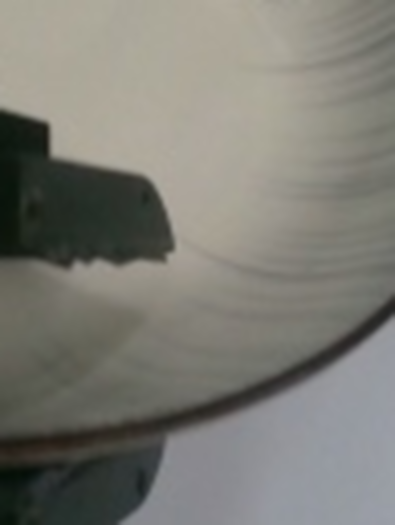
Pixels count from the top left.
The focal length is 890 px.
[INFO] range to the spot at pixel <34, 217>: 7.7 cm
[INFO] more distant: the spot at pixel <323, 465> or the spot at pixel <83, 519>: The spot at pixel <323, 465>
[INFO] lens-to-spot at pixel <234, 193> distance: 16.2 cm
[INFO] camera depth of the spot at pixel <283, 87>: 17.7 cm
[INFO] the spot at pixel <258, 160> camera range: 16.7 cm
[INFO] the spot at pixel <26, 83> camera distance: 17.3 cm
